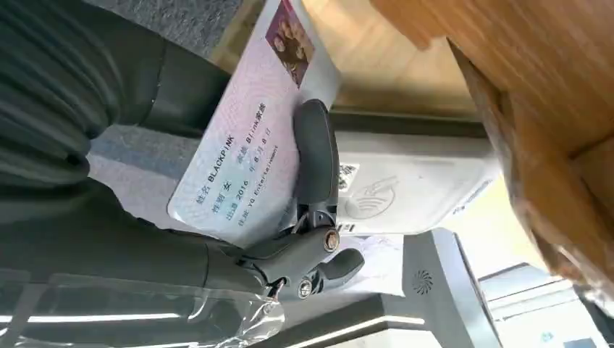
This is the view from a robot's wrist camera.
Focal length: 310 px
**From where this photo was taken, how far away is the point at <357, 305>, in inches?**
128.7 inches

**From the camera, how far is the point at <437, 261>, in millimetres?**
1184 millimetres

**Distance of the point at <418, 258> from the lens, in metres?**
1.253 metres

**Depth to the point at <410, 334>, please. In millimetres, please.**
3011 millimetres

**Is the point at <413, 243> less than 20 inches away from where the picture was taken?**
no

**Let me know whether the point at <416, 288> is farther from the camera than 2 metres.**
no

